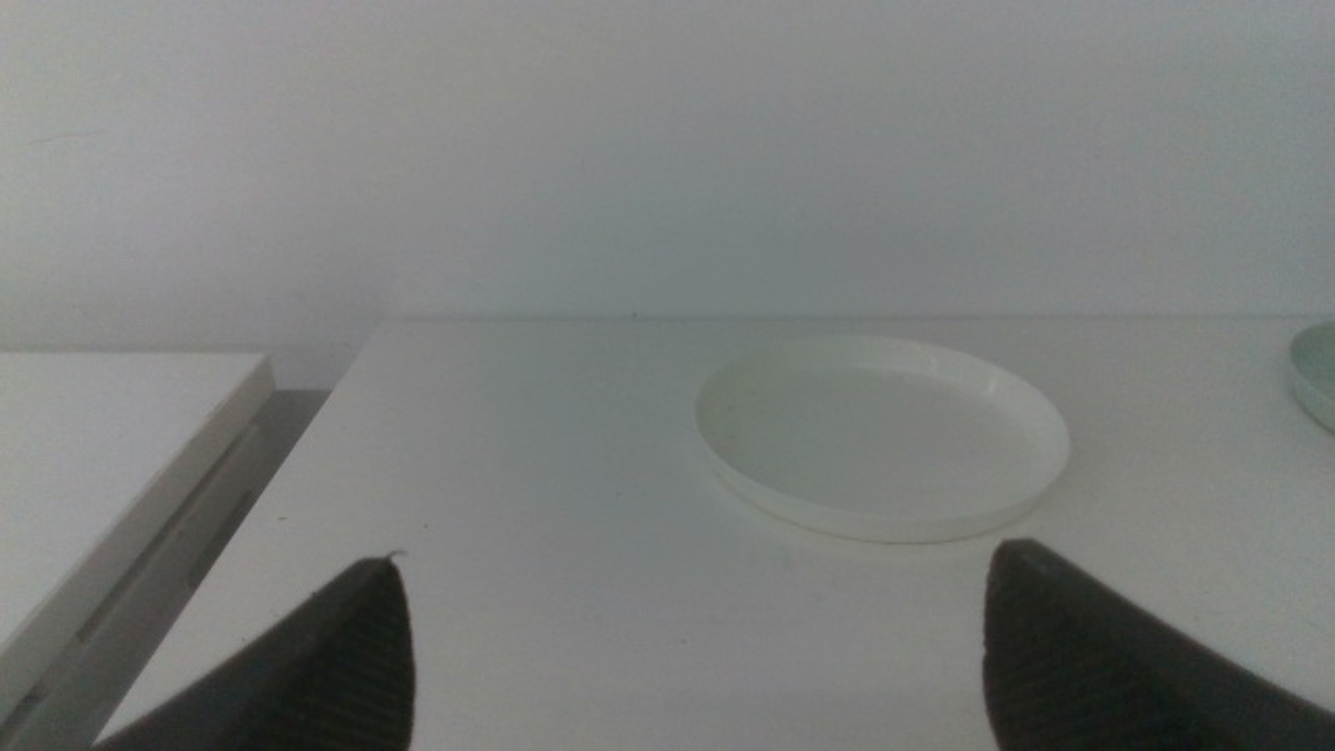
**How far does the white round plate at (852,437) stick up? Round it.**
approximately 2 cm

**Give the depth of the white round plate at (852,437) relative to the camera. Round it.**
approximately 49 cm

